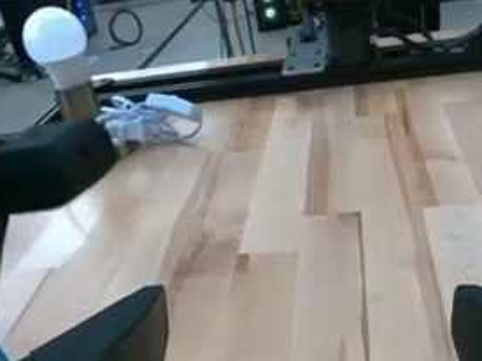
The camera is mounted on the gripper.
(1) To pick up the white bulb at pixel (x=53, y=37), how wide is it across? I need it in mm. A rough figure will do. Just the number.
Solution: 54
